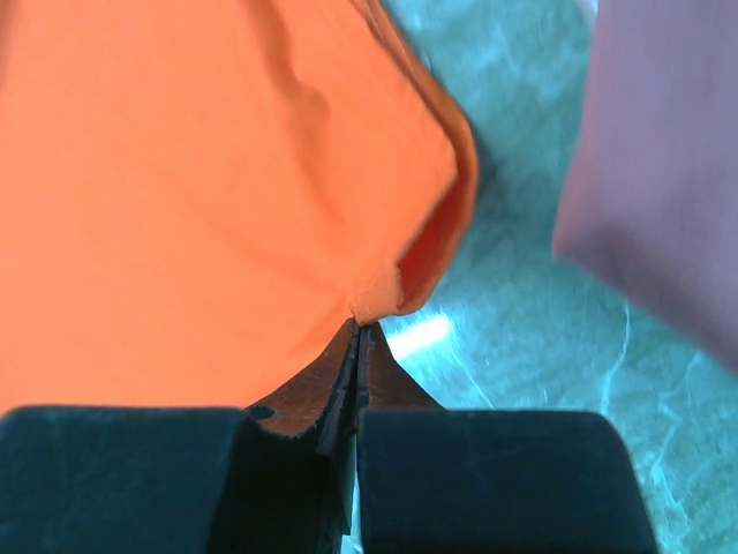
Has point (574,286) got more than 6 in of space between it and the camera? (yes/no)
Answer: Yes
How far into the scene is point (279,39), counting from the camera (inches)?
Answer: Around 7.9 in
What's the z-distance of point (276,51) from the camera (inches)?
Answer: Around 7.9 in
